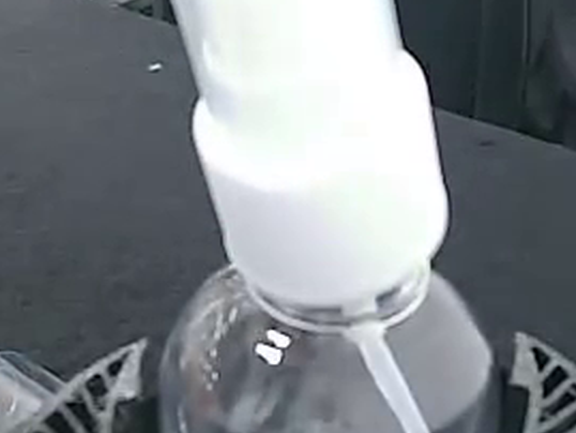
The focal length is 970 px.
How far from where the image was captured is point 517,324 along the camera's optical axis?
0.358 m

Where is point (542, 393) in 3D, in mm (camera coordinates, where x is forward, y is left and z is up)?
(119, -31, -22)

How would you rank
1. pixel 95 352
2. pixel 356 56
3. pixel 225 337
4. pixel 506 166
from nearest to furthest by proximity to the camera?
pixel 356 56, pixel 225 337, pixel 95 352, pixel 506 166

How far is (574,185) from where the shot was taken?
17.01 inches

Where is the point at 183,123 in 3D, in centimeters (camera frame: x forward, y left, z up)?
(45.3, 4.9, 4.4)

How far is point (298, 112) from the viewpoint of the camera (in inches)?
3.55

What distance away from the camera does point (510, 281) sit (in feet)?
1.235

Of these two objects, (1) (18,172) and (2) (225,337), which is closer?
(2) (225,337)

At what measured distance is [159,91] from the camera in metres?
0.475

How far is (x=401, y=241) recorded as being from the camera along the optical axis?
0.330 feet

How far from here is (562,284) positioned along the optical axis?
1.238ft

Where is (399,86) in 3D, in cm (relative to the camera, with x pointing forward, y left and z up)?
(9.4, -1.1, 1.3)

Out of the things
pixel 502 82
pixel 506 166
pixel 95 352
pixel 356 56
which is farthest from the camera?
pixel 502 82

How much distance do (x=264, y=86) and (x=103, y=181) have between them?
0.332 metres

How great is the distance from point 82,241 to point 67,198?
0.030 m

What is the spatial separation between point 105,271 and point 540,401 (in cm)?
27.1

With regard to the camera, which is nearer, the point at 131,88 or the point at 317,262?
the point at 317,262

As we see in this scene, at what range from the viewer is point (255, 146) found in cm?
9.3

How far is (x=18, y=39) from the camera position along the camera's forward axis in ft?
1.668

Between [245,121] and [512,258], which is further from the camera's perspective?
[512,258]

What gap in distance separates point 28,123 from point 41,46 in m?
0.076

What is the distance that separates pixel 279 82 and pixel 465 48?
67.3cm

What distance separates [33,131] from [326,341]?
13.96 inches
